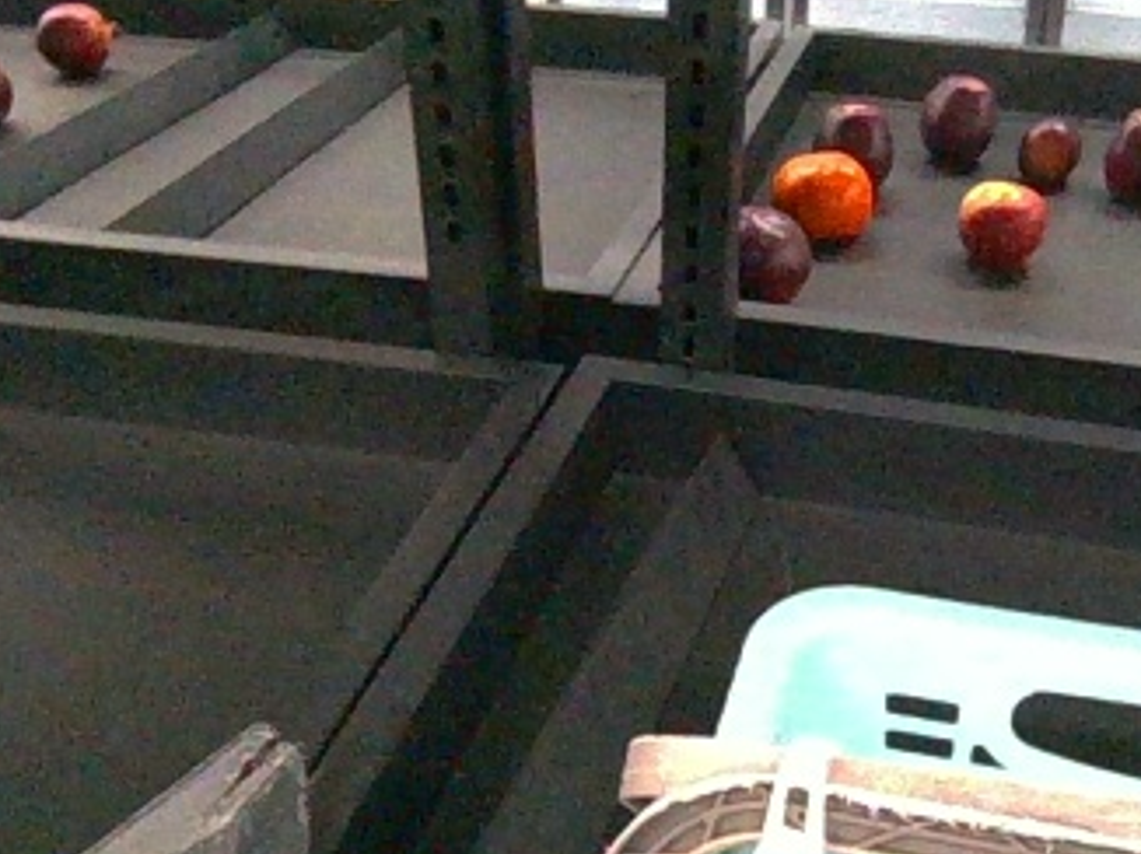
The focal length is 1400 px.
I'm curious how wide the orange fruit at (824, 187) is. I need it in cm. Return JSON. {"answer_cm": 9}
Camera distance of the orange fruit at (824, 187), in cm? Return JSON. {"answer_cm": 123}
